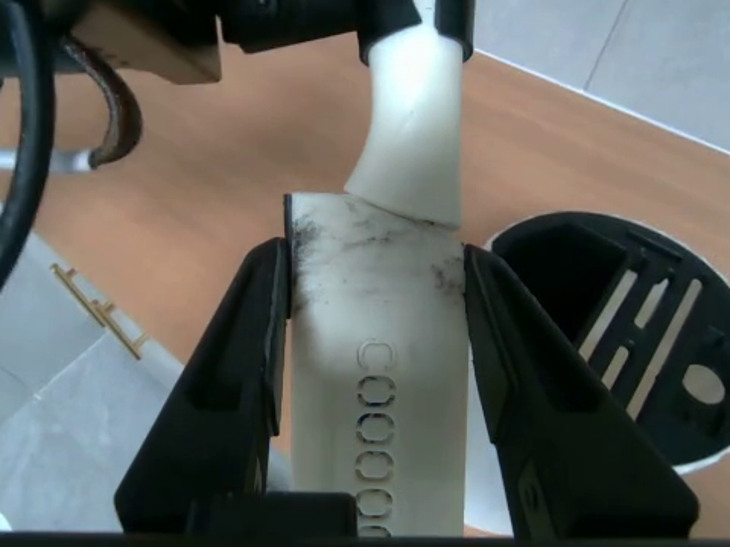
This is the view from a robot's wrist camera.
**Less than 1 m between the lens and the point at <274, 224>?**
yes

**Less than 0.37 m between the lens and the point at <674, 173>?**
no

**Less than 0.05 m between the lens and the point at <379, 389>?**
no

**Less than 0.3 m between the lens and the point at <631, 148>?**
no

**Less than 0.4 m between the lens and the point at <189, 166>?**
no

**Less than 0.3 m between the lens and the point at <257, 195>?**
no

